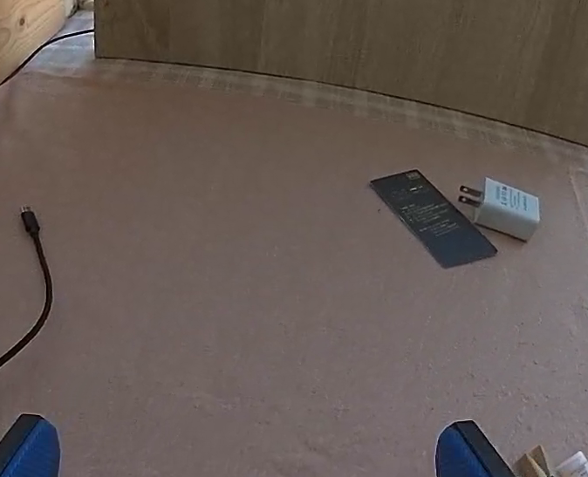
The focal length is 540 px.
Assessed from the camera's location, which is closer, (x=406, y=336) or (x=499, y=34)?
(x=406, y=336)

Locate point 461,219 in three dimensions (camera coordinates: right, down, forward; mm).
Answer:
(127, -15, 391)

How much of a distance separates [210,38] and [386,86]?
17.8 cm

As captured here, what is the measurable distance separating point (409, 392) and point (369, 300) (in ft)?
0.22

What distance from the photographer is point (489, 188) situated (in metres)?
0.39

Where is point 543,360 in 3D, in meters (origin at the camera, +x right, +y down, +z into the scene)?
(0.160, 0.075, 0.310)

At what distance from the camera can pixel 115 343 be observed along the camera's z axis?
28.5 cm

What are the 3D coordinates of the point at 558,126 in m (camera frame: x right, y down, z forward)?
(0.275, -0.117, 0.500)

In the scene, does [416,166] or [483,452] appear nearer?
[483,452]

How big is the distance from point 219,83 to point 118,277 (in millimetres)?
247

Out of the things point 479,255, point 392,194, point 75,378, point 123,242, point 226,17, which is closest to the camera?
point 75,378

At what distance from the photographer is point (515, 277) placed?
1.170 feet

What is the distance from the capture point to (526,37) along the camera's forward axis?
456mm

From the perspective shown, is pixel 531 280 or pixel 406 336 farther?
pixel 531 280

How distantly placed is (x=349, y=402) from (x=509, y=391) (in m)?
0.10

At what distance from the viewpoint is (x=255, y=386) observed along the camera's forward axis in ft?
0.91

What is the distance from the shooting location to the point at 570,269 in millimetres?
370

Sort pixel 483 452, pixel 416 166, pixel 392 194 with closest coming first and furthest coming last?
pixel 483 452 < pixel 392 194 < pixel 416 166

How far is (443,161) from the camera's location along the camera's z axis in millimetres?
441

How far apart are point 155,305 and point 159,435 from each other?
8.3cm

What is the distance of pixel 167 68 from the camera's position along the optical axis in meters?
0.51

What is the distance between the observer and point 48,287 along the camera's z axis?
0.30 meters

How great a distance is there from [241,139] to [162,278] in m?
0.15
